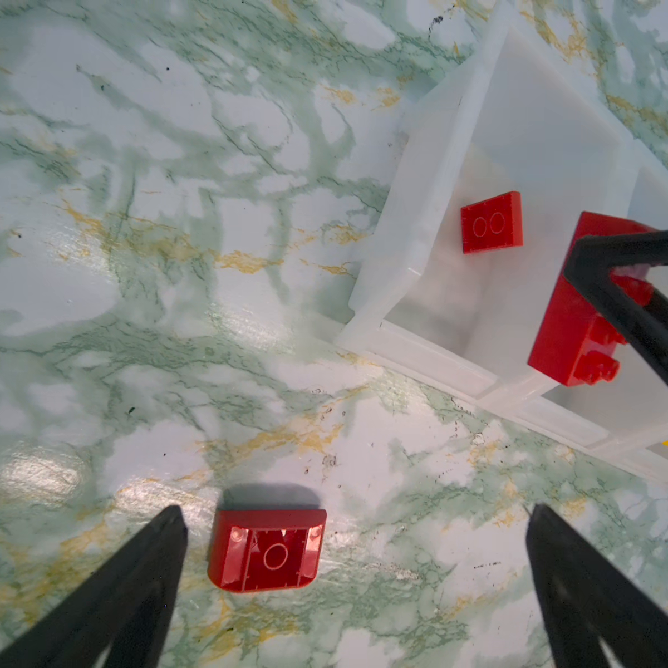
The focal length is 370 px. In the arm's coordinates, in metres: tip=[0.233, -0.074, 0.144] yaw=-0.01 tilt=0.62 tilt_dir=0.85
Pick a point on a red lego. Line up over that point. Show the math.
Red lego: pixel (492, 216)
Where the gripper would land: (248, 403)
Gap right in the picture ≈ 0.153 m
Gap up in the picture ≈ 0.108 m
Picture right, in the arm's axes = (cos(yaw), sin(yaw)) = (cos(-0.01), sin(-0.01)) = (1.000, -0.010)
Picture up, in the arm's axes = (-sin(yaw), cos(yaw)) = (0.010, 1.000)
Move = gap right × picture right + gap up × picture up = 0.153 × (1.000, -0.010) + 0.108 × (0.010, 1.000) = (0.154, 0.106) m
New position = tip + move = (0.233, -0.074) + (0.154, 0.106) = (0.387, 0.032) m
Distance to move = √(0.154² + 0.106²) = 0.187 m
Lined up before moving (within 0.02 m)? 0.187 ≥ 0.02, so no
